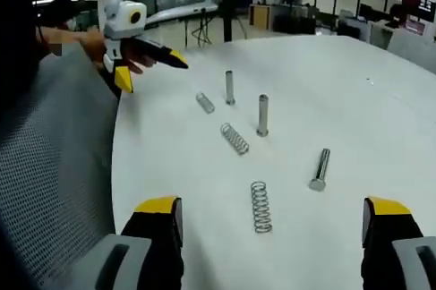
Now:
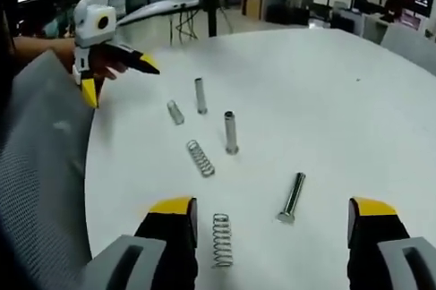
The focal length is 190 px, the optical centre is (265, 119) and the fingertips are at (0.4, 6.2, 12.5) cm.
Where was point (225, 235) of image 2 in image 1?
[262, 203]
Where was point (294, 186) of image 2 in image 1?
[322, 158]
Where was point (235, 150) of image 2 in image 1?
[266, 133]
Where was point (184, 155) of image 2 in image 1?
[219, 137]
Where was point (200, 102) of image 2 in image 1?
[230, 93]
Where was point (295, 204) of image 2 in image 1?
[325, 173]
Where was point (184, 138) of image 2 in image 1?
[217, 123]
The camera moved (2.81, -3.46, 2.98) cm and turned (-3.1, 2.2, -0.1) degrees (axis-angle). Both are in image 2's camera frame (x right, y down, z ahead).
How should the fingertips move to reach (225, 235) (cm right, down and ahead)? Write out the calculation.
Match in image 1: (262, 203)
Lens distortion: too large to triangulate
Depth by eye ≈ 15.0 cm
Right of the camera ≈ -3.7 cm
Down from the camera ≈ 10.8 cm
From the fingertips = (right, down, depth) − fingertips = (-3.7, 10.8, 15.0) − (0.4, 6.2, 12.5) = (-4.1, 4.6, 2.5) cm
Would the fingertips close on that exact spot? no
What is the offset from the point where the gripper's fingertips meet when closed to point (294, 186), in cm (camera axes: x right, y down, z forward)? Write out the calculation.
Match in image 1: (322, 158)
Lens distortion: small
Corrected for the turn = (322, 158) rotated by (3.1, -2.2, 0.1) degrees = (314, 147)
Shift in y = 147 − 186 = -39 px
Pixels from centre = 147 − 119 = 28 px
Depth = (focal length × move down − pixels from centre × move ahead) / shift = (190 × (-3.46) − 28 × 2.98) / (-39) = (-657.4 − 83.44) / (-39) = -740.84 / (-39) = 19.0 cm
Right of the camera ≈ 3.1 cm
Down from the camera ≈ 7.1 cm
From the fingertips = (right, down, depth) − fingertips = (3.1, 7.1, 19.0) − (0.4, 6.2, 12.5) = (2.7, 0.9, 6.5) cm
Would the fingertips close on that exact spot? no
